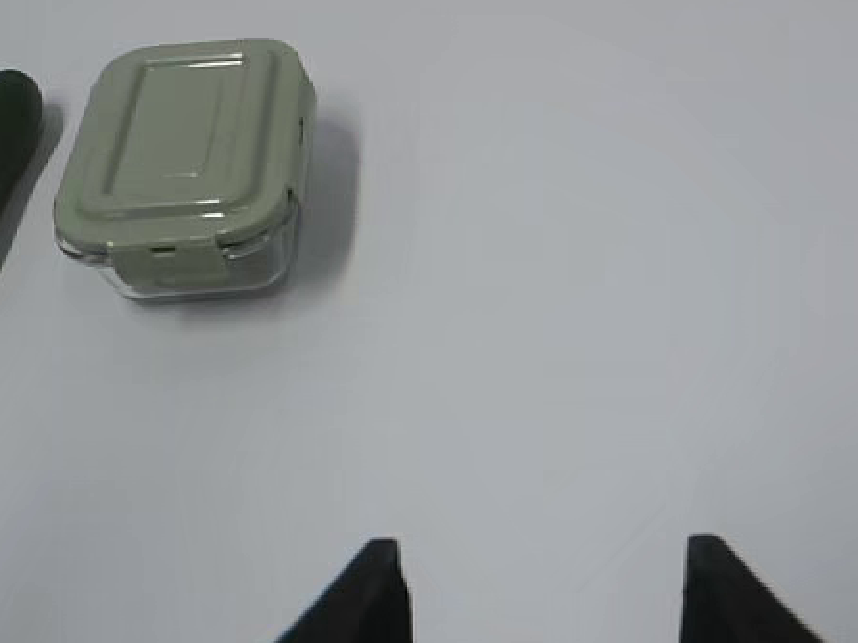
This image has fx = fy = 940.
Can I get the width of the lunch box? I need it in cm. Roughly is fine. 10 cm.
